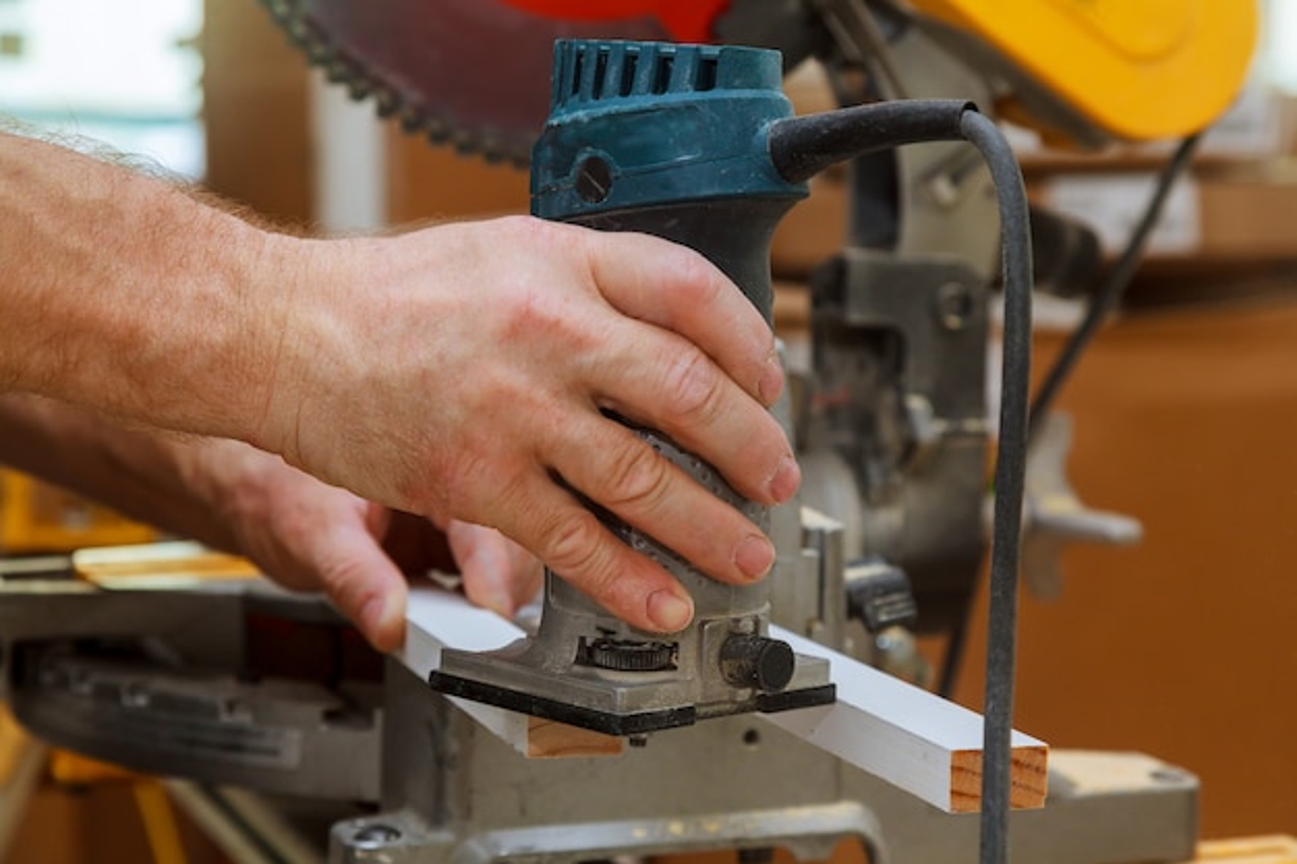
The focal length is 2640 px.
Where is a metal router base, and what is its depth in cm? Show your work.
Pixel: (612, 690)
Endpoints: (429, 682), (831, 699)
Span in pixels = sqrt((831 - 429)^2 + (699 - 682)^2) = 402 px
Actual span ≈ 12.0 cm
Distance from the camera = focal length * actual span / span in pixels = 2640 * 12.0 / 402 = 78.8 cm
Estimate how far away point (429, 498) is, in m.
0.78
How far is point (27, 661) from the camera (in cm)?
115.2
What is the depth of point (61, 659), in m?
1.13
